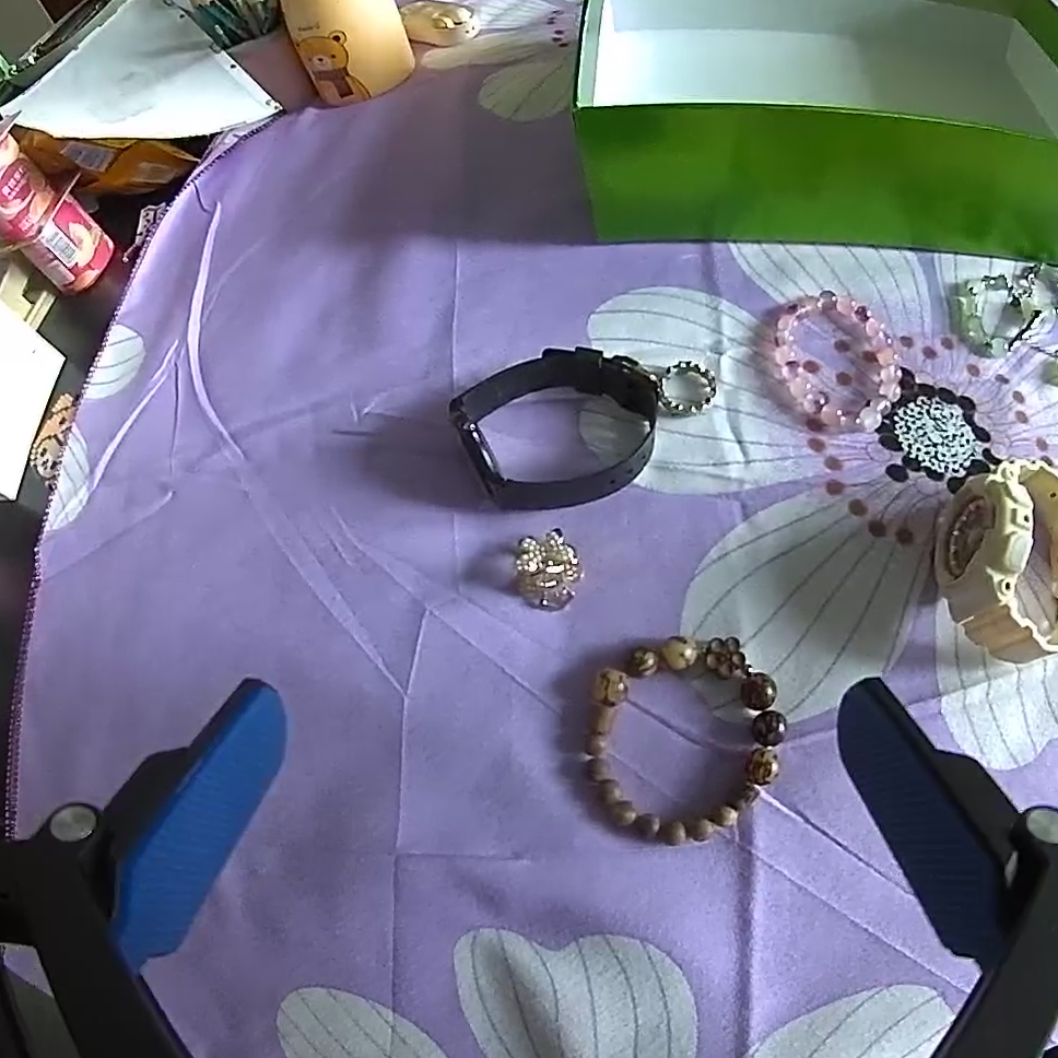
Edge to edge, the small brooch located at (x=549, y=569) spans 2.2 centimeters.
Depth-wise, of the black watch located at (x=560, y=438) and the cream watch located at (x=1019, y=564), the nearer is the cream watch.
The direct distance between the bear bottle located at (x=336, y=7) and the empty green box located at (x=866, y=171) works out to 31.6 centimeters.
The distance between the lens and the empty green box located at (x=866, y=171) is 22.2 centimeters.
